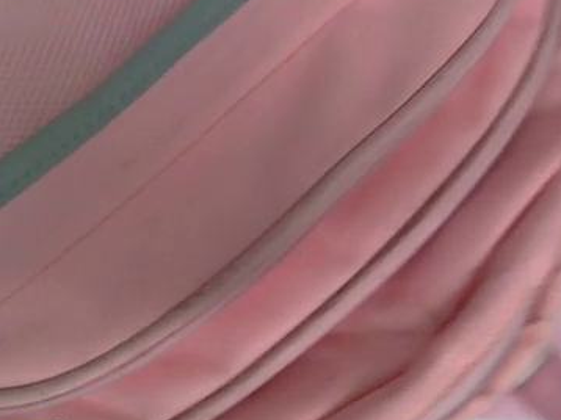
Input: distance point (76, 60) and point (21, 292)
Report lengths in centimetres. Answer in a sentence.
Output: distance from point (76, 60) to point (21, 292) is roughly 6.0 centimetres
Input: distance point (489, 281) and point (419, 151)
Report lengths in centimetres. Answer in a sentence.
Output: distance from point (489, 281) to point (419, 151) is roughly 4.3 centimetres
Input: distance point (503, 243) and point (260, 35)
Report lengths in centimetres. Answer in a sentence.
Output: distance from point (503, 243) to point (260, 35) is roughly 9.2 centimetres
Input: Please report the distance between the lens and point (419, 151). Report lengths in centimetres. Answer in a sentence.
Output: From the lens, point (419, 151) is about 18.0 centimetres away.
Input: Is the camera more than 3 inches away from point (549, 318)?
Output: yes
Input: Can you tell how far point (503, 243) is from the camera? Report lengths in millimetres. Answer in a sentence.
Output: The distance from the camera to point (503, 243) is 179 millimetres.
